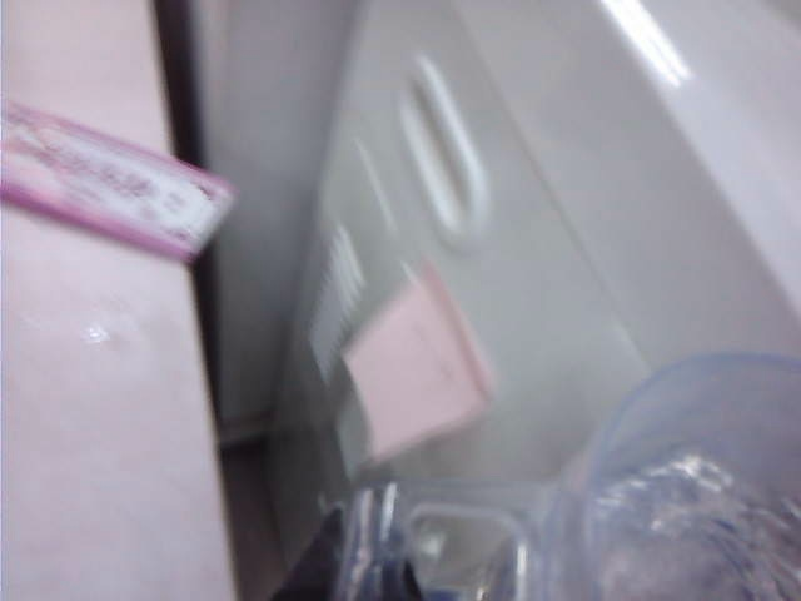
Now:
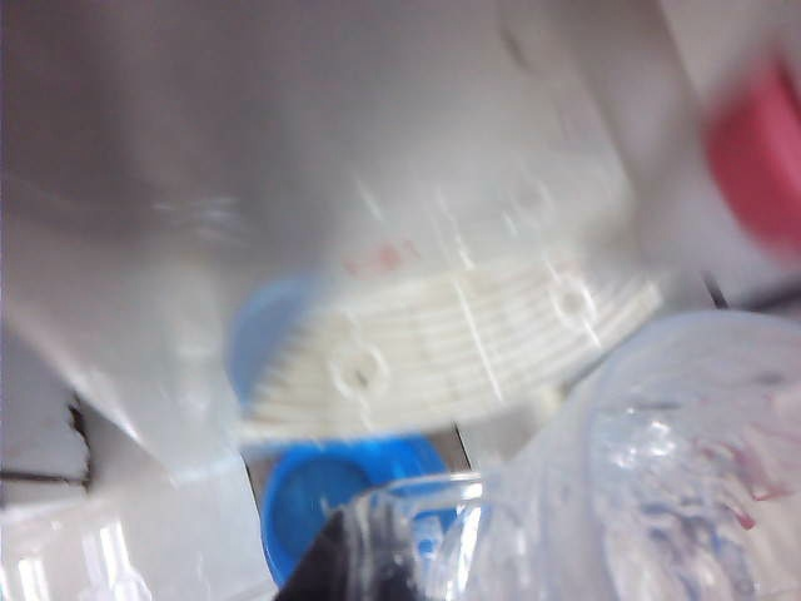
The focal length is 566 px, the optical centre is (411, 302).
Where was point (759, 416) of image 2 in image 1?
out of view
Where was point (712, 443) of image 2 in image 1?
out of view
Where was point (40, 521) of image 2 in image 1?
out of view
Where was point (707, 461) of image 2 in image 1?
out of view
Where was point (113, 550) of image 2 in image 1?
out of view
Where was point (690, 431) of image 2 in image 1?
out of view
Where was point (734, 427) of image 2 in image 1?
out of view
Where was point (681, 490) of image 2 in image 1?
out of view
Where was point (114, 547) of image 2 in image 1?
out of view
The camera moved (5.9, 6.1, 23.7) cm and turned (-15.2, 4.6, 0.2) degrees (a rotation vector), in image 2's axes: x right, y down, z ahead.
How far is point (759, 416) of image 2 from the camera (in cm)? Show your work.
Match in image 1: out of view, so can't triangulate
Depth: about 15.0 cm
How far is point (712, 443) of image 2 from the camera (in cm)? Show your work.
Match in image 1: out of view, so can't triangulate
Depth: about 14.3 cm
